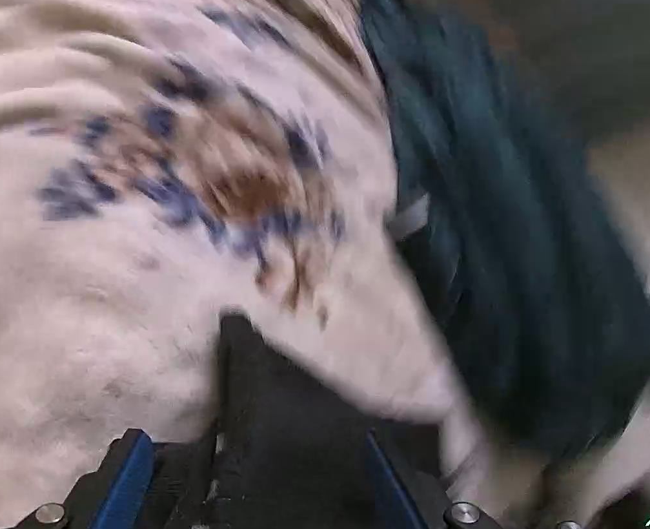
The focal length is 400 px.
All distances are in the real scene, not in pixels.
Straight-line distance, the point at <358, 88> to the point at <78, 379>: 0.463 m.
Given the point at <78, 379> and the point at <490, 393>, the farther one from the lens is the point at <490, 393>.
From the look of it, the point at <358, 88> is 0.477 m from the camera.
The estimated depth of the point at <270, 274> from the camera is 0.253 m.
